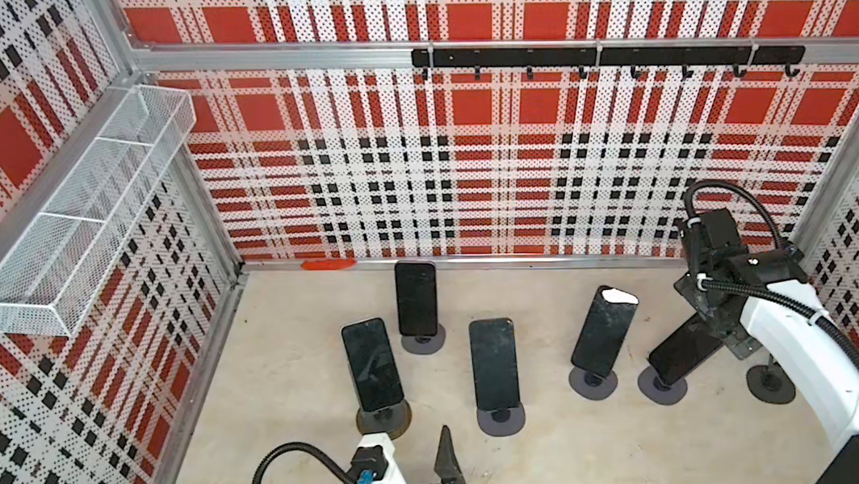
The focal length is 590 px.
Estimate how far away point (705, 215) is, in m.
0.69
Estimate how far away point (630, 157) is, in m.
1.10
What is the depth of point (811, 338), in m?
0.55
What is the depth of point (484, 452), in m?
0.97
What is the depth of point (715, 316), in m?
0.69
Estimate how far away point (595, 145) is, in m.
1.08
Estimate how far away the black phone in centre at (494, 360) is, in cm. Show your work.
True size ≈ 13.7 cm
Edges: (490, 317), (498, 403)
Size in the image = sqrt((498 - 490)^2 + (403 - 317)^2) = 86 px
Depth = focal length * true size / size in the image = 590 * 13.7 / 86 = 94.0 cm
